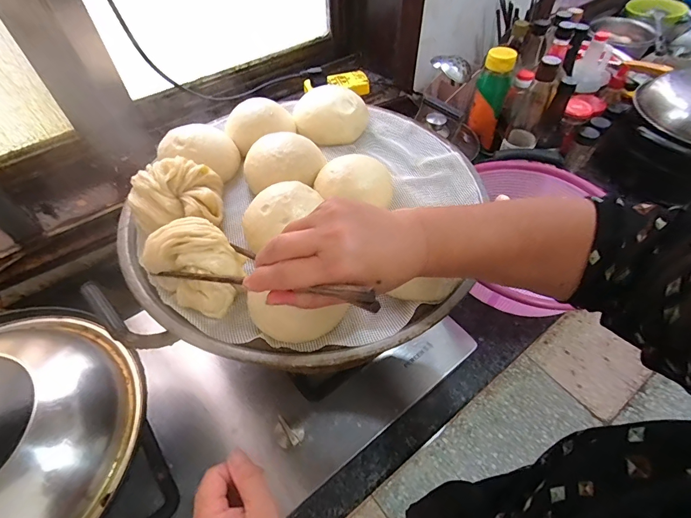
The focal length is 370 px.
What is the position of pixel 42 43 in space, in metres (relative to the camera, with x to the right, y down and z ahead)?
(-0.426, -0.303, 0.526)

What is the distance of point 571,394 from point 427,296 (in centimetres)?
129.3

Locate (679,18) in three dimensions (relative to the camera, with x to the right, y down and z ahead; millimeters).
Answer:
(1120, -806, 1253)

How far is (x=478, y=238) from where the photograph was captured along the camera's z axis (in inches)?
10.40

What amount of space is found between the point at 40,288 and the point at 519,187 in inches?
34.57

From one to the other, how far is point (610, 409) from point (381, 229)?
146.1cm

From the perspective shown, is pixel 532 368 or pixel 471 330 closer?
pixel 471 330

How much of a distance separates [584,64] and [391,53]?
434mm

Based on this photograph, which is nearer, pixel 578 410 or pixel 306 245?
pixel 306 245

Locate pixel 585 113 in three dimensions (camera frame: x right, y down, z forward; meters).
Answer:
(0.507, -0.307, 0.791)

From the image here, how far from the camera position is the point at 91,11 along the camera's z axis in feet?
1.49

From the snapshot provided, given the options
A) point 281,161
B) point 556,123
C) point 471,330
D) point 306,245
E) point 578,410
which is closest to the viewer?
point 306,245

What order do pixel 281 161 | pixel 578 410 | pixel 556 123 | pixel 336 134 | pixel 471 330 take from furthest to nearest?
1. pixel 578 410
2. pixel 556 123
3. pixel 471 330
4. pixel 336 134
5. pixel 281 161

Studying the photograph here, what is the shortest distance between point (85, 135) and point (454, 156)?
59.3 centimetres

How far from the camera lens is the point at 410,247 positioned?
0.25 meters

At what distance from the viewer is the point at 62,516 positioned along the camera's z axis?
37.4 cm

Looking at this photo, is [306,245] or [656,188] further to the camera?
[656,188]

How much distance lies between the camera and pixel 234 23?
88.7 centimetres

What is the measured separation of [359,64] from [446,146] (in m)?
0.47

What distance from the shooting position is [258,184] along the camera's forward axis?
1.375 feet

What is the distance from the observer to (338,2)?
79.4 centimetres

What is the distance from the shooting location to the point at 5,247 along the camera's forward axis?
587 mm

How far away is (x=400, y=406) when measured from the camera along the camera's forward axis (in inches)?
29.23
